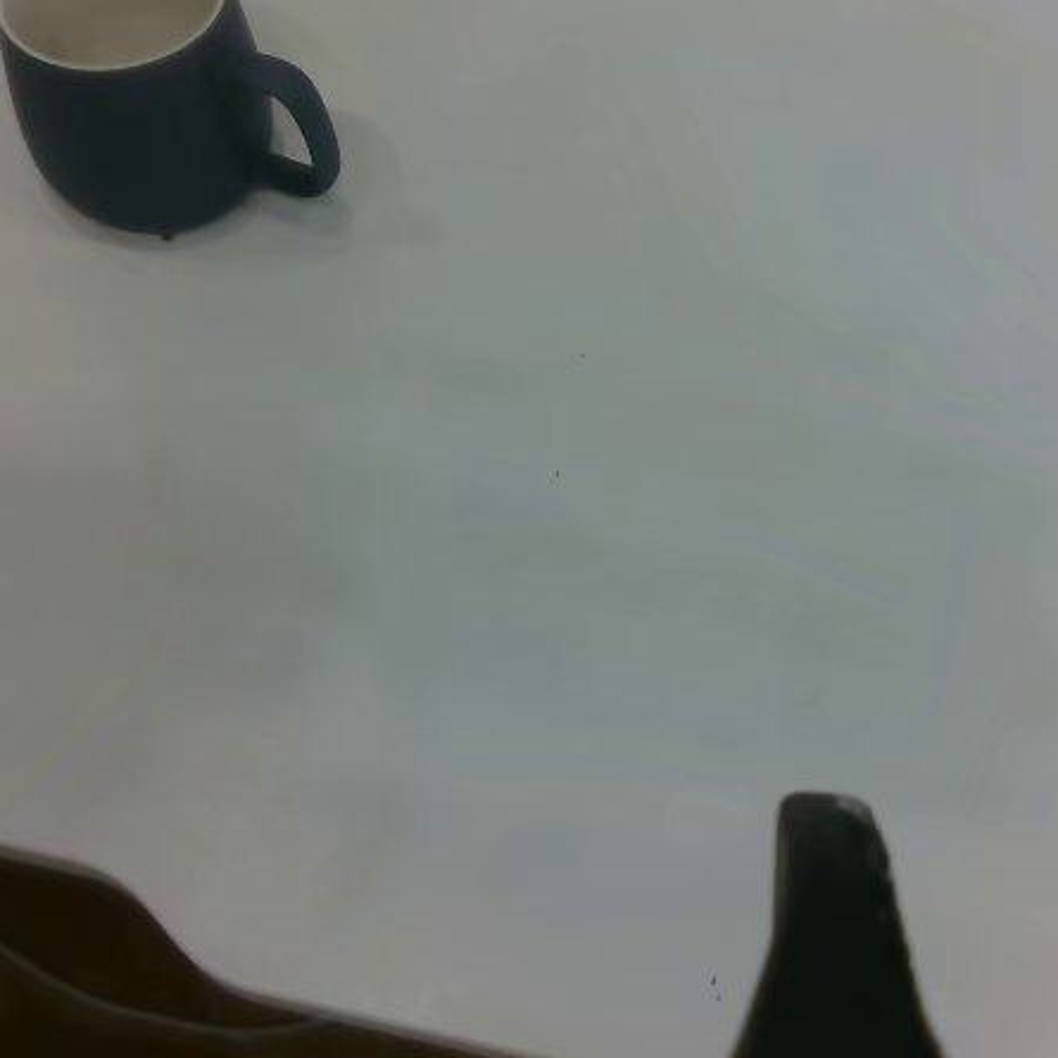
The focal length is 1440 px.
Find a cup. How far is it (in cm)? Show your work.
Position in the image: (141, 86)
Endpoints: (15, 114), (255, 45)
Apparent size = √((255 - 15)² + (114 - 45)²) = 250 px
Real size ≈ 9.3 cm
Distance = focal length · real size / apparent size = 1440 · 9.3 / 250 = 53.6 cm
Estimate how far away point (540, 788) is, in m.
0.474
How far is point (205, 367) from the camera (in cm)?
55.0
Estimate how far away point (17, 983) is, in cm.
119.6
